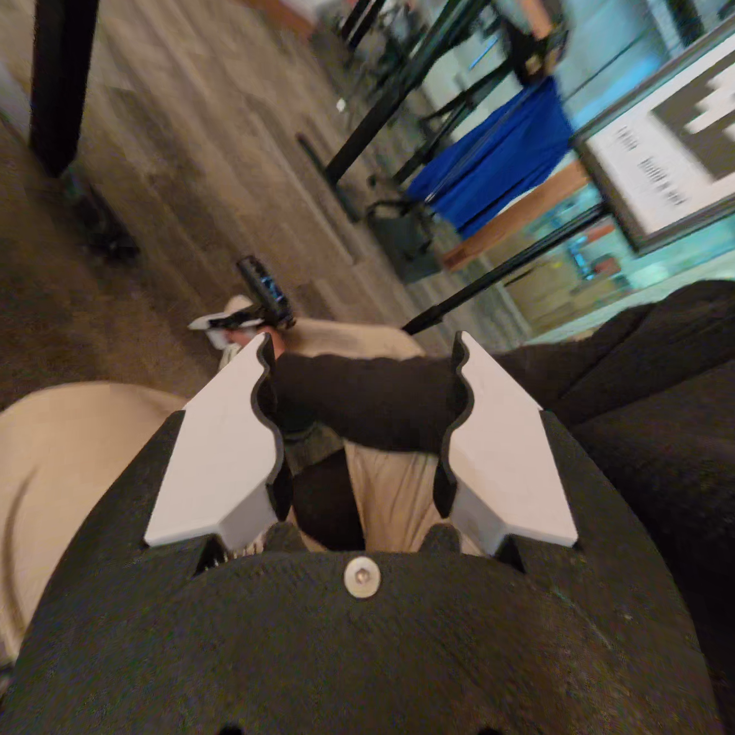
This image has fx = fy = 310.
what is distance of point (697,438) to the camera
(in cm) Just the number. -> 18.8
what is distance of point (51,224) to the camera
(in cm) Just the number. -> 74.2
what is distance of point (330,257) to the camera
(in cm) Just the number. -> 152.2
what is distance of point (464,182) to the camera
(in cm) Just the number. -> 162.7
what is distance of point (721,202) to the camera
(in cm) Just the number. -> 35.9
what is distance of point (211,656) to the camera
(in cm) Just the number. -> 4.2
